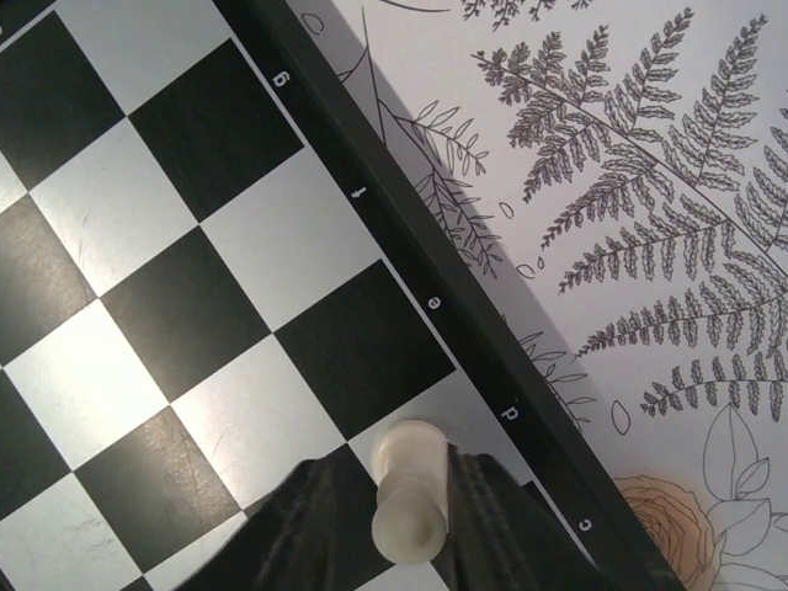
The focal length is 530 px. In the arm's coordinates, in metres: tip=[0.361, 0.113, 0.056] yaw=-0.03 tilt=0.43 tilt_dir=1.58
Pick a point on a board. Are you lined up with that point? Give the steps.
Board: pixel (175, 301)
Spot straight below the gripper: (400, 488)
Offset right in the image: about -0.056 m
Offset up in the image: about 0.033 m
Image right, in the arm's axes = (cos(yaw), sin(yaw)) = (cos(-0.03), sin(-0.03)) = (1.000, -0.030)
Image up, in the arm's axes = (-sin(yaw), cos(yaw)) = (0.030, 1.000)
Move = offset right * image right + offset up * image up = -0.056 * (1.000, -0.030) + 0.033 * (0.030, 1.000) = (-0.055, 0.035) m
Target = tip + move = (0.361, 0.113) + (-0.055, 0.035) = (0.306, 0.148) m
Length of the move = sqrt((-0.055)^2 + 0.035^2) = 0.065 m
Lined up (within 0.02 m)? 0.065 >= 0.02, so no
